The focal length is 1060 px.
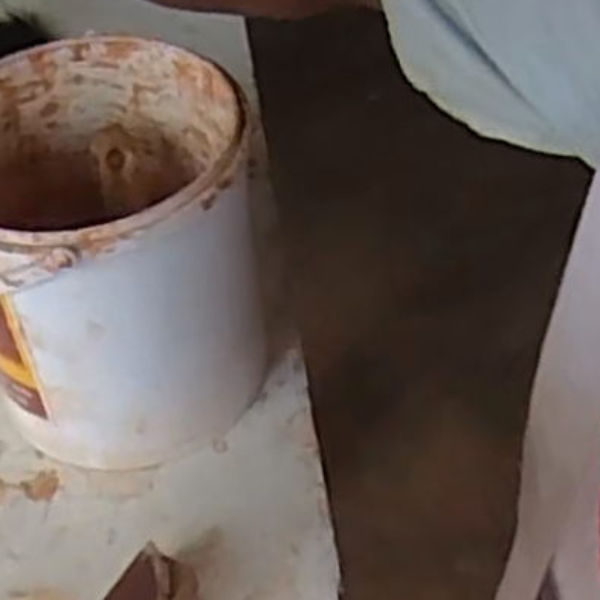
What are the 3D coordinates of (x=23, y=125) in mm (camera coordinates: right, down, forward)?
(-171, -108, 654)

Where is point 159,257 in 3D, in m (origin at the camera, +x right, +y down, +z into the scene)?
(-0.070, -0.021, 0.530)

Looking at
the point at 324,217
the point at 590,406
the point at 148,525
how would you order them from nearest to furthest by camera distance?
1. the point at 590,406
2. the point at 148,525
3. the point at 324,217

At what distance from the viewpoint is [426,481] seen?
5.739 ft

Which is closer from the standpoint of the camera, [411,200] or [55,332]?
[55,332]

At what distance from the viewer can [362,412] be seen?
1750mm

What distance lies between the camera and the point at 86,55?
637 millimetres

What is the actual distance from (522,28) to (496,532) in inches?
59.16

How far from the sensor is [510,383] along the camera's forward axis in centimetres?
180.7

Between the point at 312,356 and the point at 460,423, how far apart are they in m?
0.28

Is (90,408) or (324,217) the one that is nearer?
(90,408)

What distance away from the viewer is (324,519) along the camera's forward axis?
61.7 cm

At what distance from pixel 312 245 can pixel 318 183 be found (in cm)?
10.0

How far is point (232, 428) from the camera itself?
66.3 cm

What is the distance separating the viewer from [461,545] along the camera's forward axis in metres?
1.72

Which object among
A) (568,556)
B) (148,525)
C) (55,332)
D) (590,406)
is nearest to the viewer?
(568,556)

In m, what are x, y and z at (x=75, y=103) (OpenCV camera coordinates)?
(-0.140, -0.123, 0.659)

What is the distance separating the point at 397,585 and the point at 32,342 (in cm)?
120.3

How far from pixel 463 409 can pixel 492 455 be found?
3.46 inches

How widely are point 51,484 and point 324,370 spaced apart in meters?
1.12

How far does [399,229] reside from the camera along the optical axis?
69.63 inches

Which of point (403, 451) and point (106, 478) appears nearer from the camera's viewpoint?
point (106, 478)

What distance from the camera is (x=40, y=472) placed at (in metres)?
0.65
